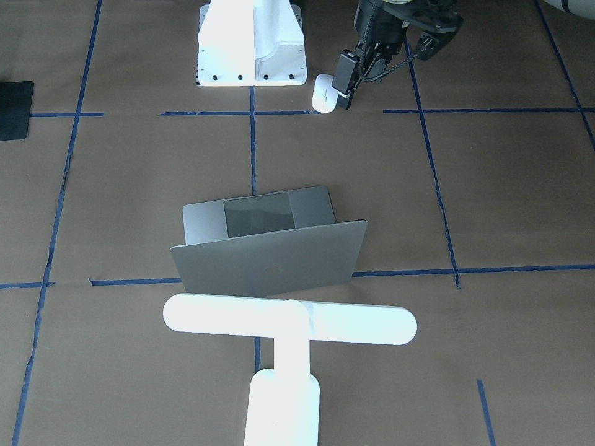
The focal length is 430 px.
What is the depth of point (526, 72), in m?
1.09
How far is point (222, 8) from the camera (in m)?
0.96
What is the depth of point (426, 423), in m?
0.74
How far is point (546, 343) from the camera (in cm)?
81.0
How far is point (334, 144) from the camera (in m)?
0.97
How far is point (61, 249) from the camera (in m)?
0.84
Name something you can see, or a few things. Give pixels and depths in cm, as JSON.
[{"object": "grey laptop", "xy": [283, 243], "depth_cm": 66.5}, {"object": "white desk lamp", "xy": [283, 404], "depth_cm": 42.2}]
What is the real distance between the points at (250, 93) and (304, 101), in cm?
13.0
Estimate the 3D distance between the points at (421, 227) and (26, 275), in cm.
78.5
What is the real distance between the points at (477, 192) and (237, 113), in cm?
56.8
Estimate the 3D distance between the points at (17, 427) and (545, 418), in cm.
90.5
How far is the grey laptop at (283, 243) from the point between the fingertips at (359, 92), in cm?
27.5
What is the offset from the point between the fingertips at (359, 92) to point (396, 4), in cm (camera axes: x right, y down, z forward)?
2.0, -6.1, -15.9
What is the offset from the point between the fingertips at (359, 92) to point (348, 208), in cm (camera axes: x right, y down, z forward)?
1.3, 17.9, 21.2
